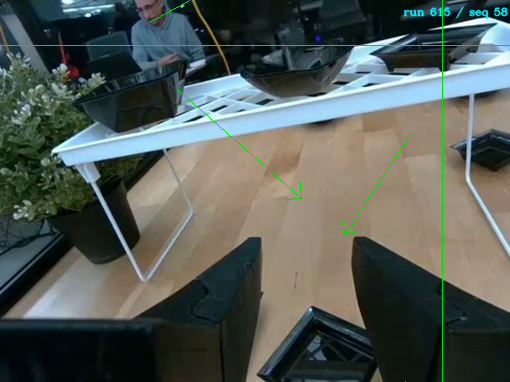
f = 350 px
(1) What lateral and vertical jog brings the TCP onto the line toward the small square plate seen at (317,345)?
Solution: Jog 1.8 cm to the right and 12.1 cm down.
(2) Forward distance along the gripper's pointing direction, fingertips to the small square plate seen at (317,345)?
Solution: Something like 8.8 cm.
